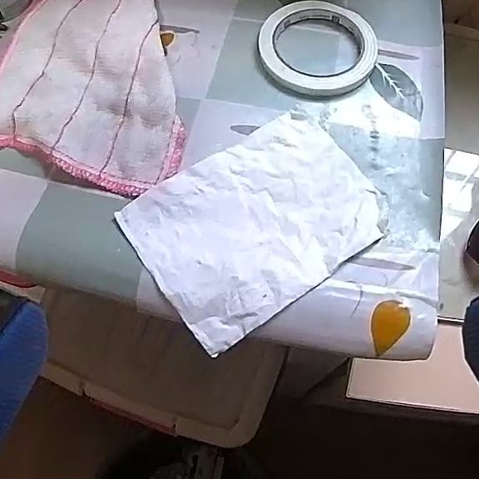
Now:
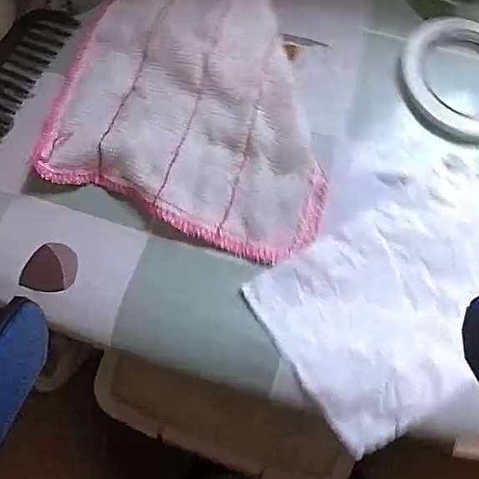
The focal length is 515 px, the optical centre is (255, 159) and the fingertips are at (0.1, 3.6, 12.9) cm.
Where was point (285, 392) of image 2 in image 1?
[148, 299]
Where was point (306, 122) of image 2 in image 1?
[171, 87]
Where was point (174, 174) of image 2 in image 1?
[67, 132]
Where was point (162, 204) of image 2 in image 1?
[57, 155]
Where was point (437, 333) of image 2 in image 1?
[278, 250]
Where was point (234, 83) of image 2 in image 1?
[117, 63]
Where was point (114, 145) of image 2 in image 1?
[23, 114]
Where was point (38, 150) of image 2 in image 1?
out of view
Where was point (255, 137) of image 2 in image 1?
[131, 102]
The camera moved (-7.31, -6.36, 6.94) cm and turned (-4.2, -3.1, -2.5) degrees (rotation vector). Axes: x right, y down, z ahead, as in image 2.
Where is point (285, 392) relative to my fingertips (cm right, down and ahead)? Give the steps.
Same point in image 1: (148, 299)
Lens distortion: too large to triangulate
Depth by eye ~ 26.3 cm
Right of the camera ~ 1.7 cm
Down from the camera ~ 12.9 cm
From the fingertips = (right, down, depth) - fingertips = (1.7, 12.9, 26.3) - (0.1, 3.6, 12.9) = (1.6, 9.3, 13.4) cm
Between the fingers? no
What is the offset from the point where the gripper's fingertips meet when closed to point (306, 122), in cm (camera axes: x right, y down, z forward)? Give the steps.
Same point in image 1: (171, 87)
Lens distortion: small
Without the rotation = (171, 87) rotated by (4.2, 3.1, 2.5) degrees = (203, 46)
Disparity in x = 203 - 306 = -103 px
Pixels from centre = 203 - 255 = -52 px
Depth = (focal length * move right - pixels from centre * move ahead) / disparity = (515 * (-7.31) - (-52) * 6.94) / (-103) = (-3764.65 - (-360.88)) / (-103) = -3403.77 / (-103) = 33.0 cm
Right of the camera = (x - centre x) * depth / focal length = (306 - 255) * 33.0 / 515 = 3.3 cm
Down from the camera = (y - centre y) * depth / focal length = (122 - 159) * 33.0 / 515 = -2.4 cm
From the fingertips = (right, down, depth) - fingertips = (3.3, -2.4, 33.0) - (0.1, 3.6, 12.9) = (3.2, -6.0, 20.1) cm
Between the fingers? no
